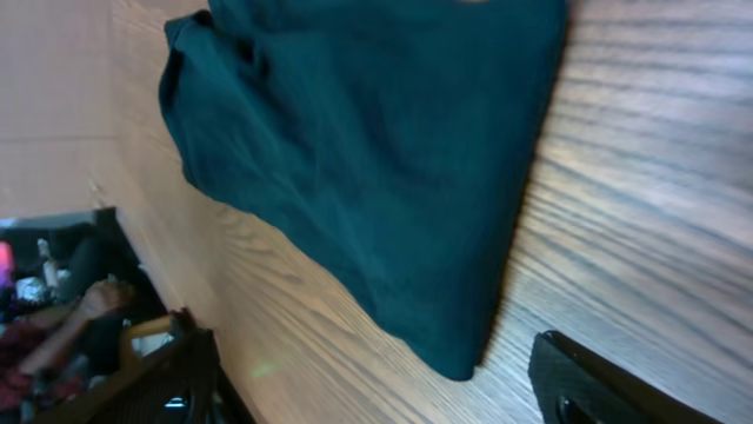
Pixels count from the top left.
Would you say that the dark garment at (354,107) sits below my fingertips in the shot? no
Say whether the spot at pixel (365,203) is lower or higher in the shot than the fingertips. higher
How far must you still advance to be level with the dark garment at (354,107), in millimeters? roughly 118 mm
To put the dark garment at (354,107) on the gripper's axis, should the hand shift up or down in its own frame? up
